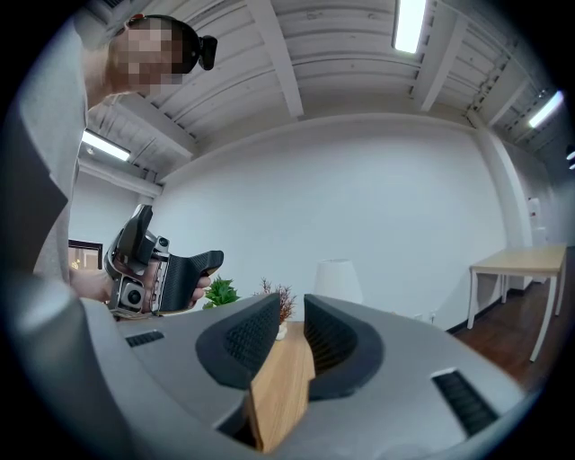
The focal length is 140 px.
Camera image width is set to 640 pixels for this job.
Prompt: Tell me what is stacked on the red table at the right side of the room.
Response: The table at the right isn't red; it has a light wood-coloured top and pale legs.

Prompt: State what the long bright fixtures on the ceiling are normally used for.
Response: They are normally used to light up the room.

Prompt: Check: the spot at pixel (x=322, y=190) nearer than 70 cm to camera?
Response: no

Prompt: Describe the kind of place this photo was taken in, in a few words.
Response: An indoor room with white walls

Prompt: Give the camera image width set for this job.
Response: The camera image width is set to 640 pixels.

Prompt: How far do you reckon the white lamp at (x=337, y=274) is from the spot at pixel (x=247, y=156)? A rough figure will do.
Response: 174 cm

